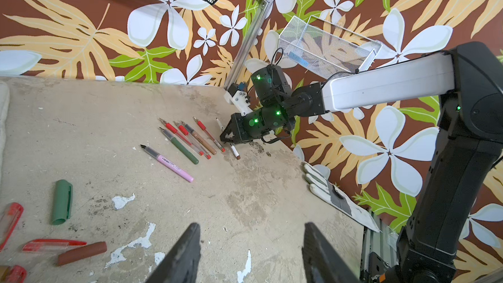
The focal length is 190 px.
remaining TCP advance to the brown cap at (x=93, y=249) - 7.6 cm.
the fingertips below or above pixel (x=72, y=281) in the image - Above.
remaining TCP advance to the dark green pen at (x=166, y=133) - 32.3 cm.
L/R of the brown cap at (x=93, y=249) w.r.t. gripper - Left.
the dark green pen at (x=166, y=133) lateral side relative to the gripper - Left.
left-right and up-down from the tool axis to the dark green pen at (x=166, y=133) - Left: 19.5 cm and down: 12.4 cm.
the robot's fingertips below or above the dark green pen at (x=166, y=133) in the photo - Below.
